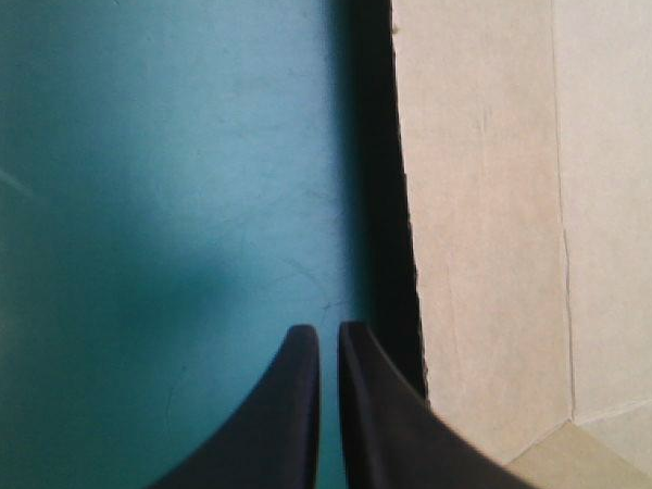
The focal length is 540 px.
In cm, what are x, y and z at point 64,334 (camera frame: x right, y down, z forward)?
(-8.9, 3.0, 18.5)

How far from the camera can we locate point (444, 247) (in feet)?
0.681

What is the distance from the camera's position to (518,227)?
242 mm

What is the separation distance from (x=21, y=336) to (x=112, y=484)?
6.2cm

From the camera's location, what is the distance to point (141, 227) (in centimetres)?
19.1

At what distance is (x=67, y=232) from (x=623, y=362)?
260mm

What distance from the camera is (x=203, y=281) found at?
0.199 m

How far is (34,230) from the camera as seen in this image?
0.180 meters

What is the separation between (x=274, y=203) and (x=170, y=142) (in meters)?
0.044

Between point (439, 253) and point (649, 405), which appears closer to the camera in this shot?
point (439, 253)

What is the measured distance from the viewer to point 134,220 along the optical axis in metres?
0.190

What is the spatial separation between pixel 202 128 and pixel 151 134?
1.8 centimetres

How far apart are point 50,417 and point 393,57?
172 millimetres

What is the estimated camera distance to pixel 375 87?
0.214m

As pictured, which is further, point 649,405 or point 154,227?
point 649,405

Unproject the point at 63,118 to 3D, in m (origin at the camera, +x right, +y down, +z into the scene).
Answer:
(-0.088, -0.042, 0.180)

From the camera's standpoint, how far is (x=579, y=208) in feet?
0.836

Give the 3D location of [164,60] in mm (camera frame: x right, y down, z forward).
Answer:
(-57, -65, 188)

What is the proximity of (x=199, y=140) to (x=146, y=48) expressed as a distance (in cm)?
3.6

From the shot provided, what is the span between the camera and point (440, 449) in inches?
2.82
